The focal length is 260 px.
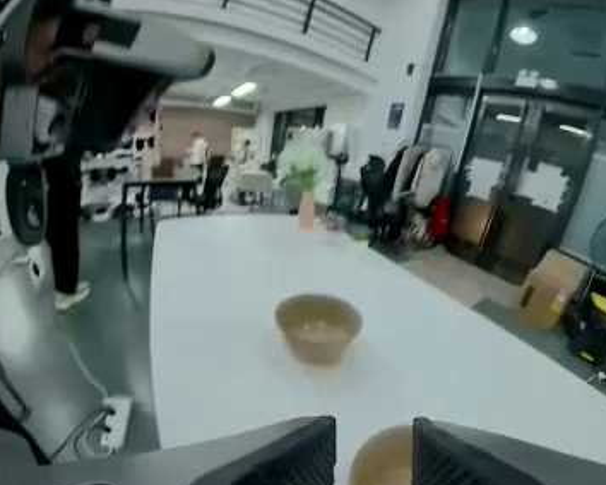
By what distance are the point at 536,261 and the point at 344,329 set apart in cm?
378.9

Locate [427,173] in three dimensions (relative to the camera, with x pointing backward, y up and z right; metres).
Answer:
(-3.559, 1.073, 1.766)

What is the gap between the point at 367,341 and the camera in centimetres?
38.5

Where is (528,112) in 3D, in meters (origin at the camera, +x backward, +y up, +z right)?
(-2.657, 1.998, 2.916)

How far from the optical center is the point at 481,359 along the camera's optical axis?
1.141 ft

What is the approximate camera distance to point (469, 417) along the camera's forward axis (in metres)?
0.242

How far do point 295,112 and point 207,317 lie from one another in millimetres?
7773

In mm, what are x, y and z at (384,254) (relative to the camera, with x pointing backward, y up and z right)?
(-3391, -144, 1081)

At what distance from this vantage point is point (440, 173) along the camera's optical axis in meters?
3.704

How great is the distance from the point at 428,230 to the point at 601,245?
2.402m

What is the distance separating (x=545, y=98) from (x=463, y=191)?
6.020 feet

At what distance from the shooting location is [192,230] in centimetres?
82.3

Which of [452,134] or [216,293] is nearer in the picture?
[216,293]

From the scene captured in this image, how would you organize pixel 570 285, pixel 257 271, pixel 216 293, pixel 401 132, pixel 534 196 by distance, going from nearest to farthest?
pixel 216 293
pixel 257 271
pixel 570 285
pixel 534 196
pixel 401 132

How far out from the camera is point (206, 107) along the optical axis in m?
7.790

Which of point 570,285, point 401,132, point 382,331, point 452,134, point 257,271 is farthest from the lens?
point 401,132

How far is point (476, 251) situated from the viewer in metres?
3.441

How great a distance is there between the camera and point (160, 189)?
315.2 cm

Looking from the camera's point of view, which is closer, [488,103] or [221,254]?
[221,254]

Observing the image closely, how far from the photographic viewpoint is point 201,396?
0.273 meters

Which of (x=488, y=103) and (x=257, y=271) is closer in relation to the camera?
(x=257, y=271)

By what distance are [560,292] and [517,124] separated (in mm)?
2501

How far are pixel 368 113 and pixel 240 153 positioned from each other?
363.1cm
